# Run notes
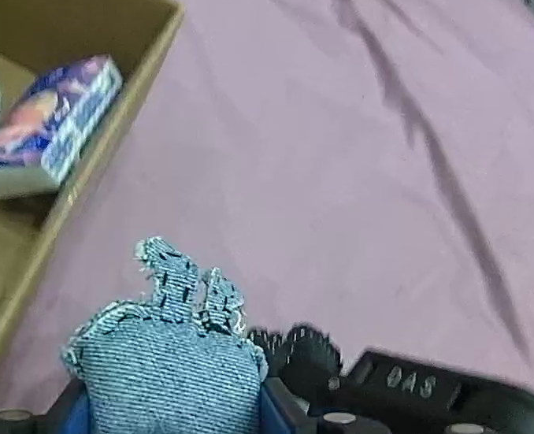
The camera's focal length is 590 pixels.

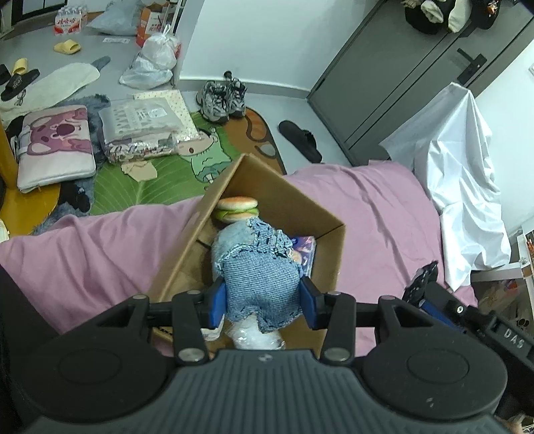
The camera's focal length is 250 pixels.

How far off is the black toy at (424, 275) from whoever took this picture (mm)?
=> roughly 163 millimetres
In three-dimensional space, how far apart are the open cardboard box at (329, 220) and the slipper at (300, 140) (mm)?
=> roughly 936 millimetres
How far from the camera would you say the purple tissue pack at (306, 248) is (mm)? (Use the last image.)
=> roughly 291 millimetres
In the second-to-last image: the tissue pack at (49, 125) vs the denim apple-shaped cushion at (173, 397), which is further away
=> the tissue pack
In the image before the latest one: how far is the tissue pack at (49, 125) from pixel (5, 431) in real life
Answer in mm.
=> roughly 154 millimetres
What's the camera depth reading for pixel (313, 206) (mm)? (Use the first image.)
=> roughly 324 millimetres
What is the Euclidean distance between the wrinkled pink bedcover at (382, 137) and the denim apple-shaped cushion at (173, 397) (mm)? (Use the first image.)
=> roughly 282 millimetres
